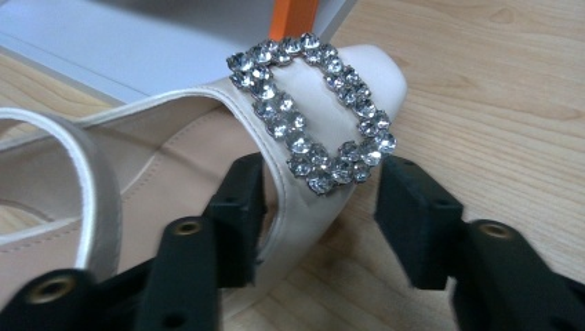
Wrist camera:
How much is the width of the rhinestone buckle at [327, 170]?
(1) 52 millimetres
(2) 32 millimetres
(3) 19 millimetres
(1) 52 millimetres
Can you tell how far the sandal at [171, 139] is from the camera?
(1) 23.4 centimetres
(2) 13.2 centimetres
(2) 13.2 centimetres
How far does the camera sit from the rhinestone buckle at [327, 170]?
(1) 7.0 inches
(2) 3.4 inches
(2) 3.4 inches
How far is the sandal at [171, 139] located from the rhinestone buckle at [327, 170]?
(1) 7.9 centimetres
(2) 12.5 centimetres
(1) 7.9 centimetres
